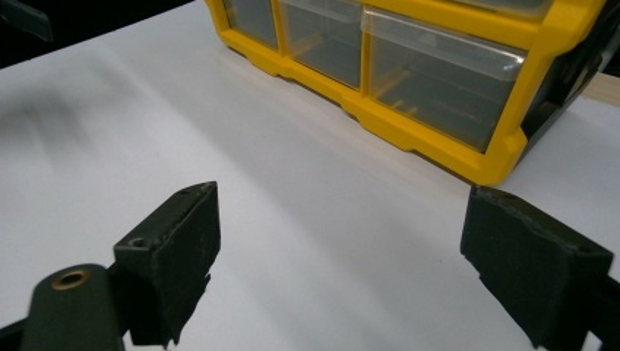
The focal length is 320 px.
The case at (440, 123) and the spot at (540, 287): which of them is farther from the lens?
the case at (440, 123)
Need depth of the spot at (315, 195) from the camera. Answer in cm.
~25.3 cm
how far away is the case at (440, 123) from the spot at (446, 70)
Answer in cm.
~4.3 cm
